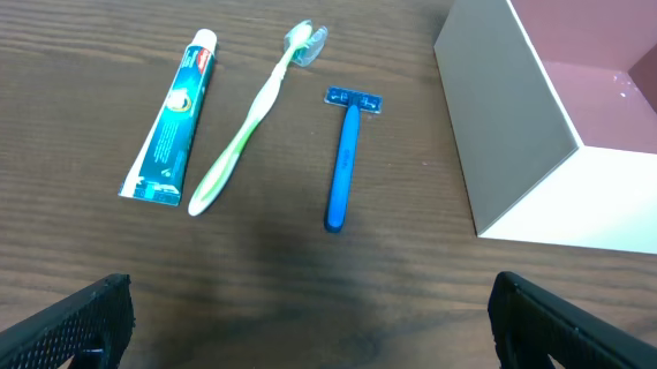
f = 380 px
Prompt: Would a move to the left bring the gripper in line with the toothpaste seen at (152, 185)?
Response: Yep.

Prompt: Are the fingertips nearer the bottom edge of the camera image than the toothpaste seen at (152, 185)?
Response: Yep.

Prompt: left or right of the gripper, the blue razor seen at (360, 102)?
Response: Right.

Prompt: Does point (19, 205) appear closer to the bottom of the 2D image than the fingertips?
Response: Nope.

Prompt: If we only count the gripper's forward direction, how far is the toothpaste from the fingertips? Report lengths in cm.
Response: Around 11.9cm.

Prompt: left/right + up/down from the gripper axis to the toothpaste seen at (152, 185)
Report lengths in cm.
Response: Left: 8.8cm, down: 3.6cm.

